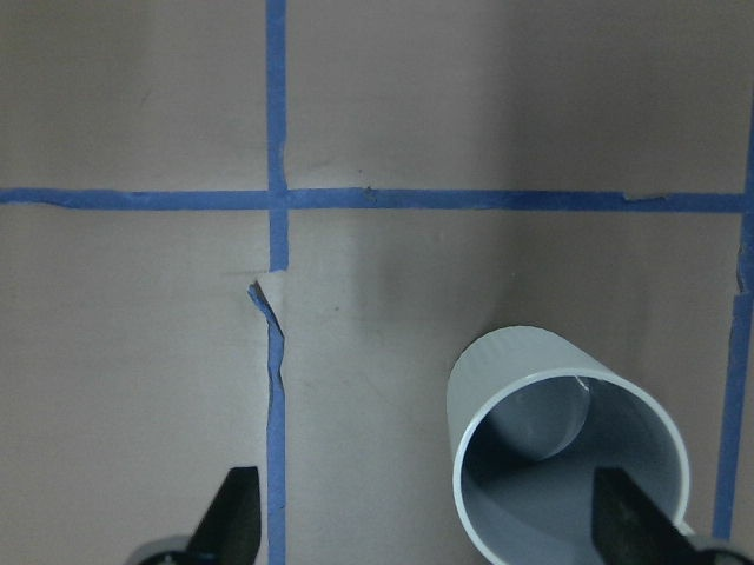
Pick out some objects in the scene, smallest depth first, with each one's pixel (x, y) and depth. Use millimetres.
- blue tape: [280, 66]; 275 mm
- blue tape: [352, 197]; 281 mm
- white cup: [531, 416]; 287 mm
- blue tape: [74, 199]; 288 mm
- blue tape: [275, 432]; 298 mm

